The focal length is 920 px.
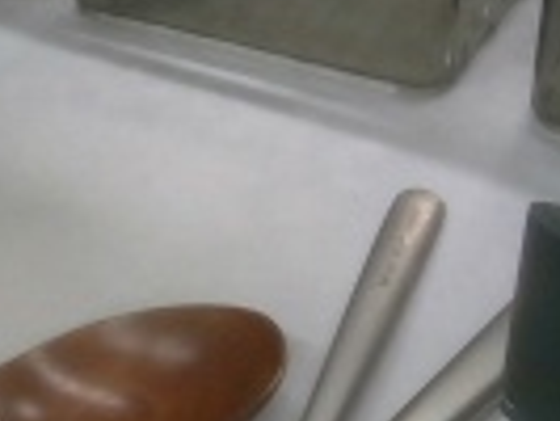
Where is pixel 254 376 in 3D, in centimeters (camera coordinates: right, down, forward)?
(-0.6, 3.5, 19.3)

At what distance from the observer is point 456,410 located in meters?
0.198

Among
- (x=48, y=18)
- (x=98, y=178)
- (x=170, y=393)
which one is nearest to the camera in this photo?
(x=170, y=393)

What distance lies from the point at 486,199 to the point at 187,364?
0.099 meters

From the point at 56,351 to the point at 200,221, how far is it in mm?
66

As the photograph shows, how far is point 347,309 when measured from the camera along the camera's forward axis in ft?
0.739

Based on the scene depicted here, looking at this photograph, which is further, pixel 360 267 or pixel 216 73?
pixel 216 73

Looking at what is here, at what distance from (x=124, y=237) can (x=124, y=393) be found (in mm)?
68

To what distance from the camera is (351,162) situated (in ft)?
0.872

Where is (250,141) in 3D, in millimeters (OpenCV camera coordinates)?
(-10, -21, 276)

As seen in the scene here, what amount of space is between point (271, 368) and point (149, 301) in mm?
50

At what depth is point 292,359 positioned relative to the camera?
0.216 metres

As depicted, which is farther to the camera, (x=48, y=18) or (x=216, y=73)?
(x=48, y=18)

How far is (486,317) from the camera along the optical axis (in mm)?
222

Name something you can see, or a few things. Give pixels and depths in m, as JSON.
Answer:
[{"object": "metal handles", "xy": [368, 338], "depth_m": 0.216}, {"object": "wooden spoon", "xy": [124, 385], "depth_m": 0.192}]

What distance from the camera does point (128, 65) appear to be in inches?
12.32

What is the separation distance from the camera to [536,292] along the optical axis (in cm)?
9.9

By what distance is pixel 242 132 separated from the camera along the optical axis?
0.918 ft
